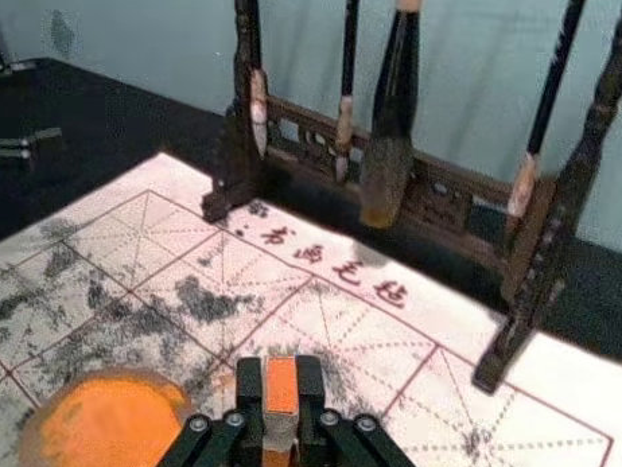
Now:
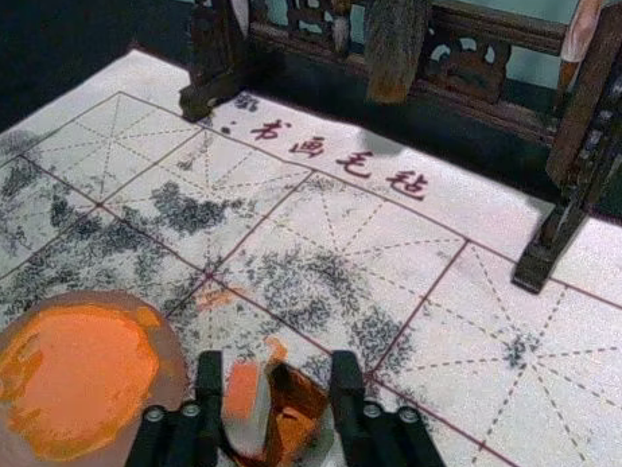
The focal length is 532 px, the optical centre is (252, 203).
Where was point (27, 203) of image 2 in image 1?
[67, 285]
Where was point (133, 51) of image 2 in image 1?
[162, 154]
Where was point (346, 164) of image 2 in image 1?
[340, 272]
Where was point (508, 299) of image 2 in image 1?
[468, 397]
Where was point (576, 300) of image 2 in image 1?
[523, 402]
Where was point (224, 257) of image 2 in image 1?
[236, 346]
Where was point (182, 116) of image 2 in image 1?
[202, 217]
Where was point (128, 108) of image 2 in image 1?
[156, 205]
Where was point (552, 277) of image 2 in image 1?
[505, 381]
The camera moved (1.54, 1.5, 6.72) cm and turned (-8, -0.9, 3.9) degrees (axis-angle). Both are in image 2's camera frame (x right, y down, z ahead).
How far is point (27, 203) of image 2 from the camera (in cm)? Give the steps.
Match in image 1: (67, 285)
Lens distortion: small
Without the rotation = (67, 285) rotated by (8, 0.9, -3.9) degrees = (82, 222)
Parallax in x = 82 − 27 = 55 px
Pixels from centre = 82 − 252 = -170 px
Depth = (focal length × move right − pixels from centre × move ahead) / parallax = (532 × 1.54 − (-170) × 6.72) / 55 = (819.28 − (-1142.4)) / 55 = 1961.68 / 55 = 35.7 cm
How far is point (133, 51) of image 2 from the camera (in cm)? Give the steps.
Match in image 1: (162, 154)
Lens distortion: small
Without the rotation = (162, 154) rotated by (8, 0.9, -3.9) degrees = (163, 84)
Parallax in y = 84 − 51 = 33 px
Pixels from centre = 84 − 203 = -119 px
Depth = (focal length × move down − pixels from centre × move ahead) / parallax = (532 × 1.5 − (-119) × 6.72) / 33 = (798 − (-799.68)) / 33 = 1597.68 / 33 = 48.4 cm
